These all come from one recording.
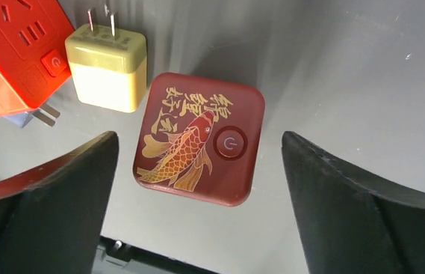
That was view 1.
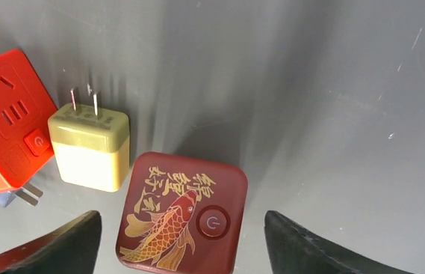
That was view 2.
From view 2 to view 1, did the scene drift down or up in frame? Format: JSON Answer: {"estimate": "up"}
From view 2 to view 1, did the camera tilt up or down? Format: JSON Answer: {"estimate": "down"}
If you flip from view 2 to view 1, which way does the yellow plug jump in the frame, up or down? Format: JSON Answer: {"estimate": "up"}
